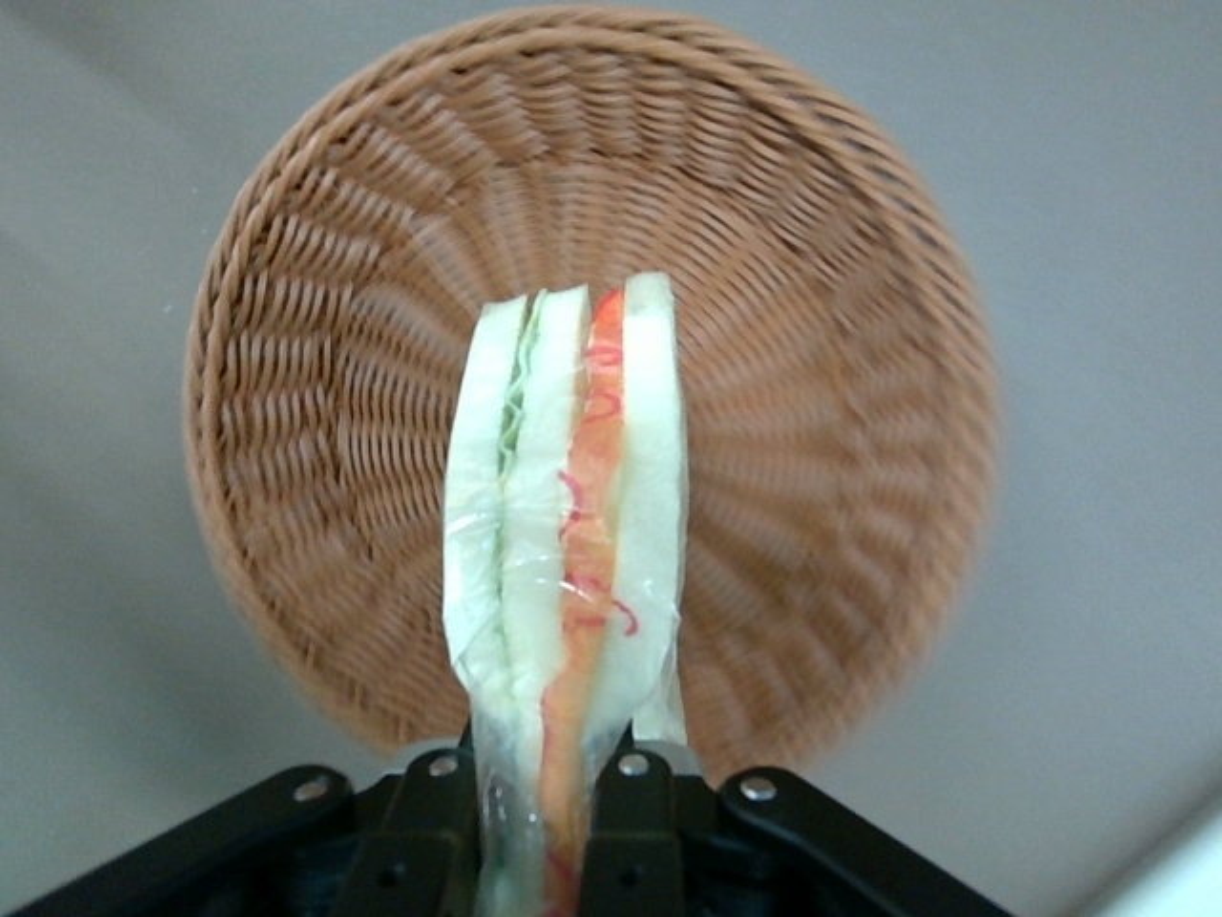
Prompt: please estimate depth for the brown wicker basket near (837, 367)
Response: Depth: 28.8 cm.

